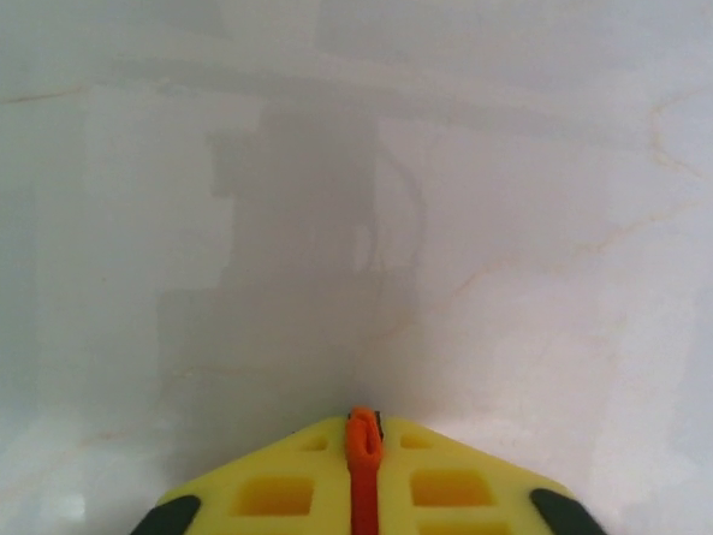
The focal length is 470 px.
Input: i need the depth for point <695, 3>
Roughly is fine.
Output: 9 cm
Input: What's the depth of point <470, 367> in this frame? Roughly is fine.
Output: 10 cm
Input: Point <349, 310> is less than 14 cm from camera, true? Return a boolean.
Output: true
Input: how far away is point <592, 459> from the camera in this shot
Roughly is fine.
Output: 11 cm
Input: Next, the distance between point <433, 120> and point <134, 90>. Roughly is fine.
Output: 5 cm
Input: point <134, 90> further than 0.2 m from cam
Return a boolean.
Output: false
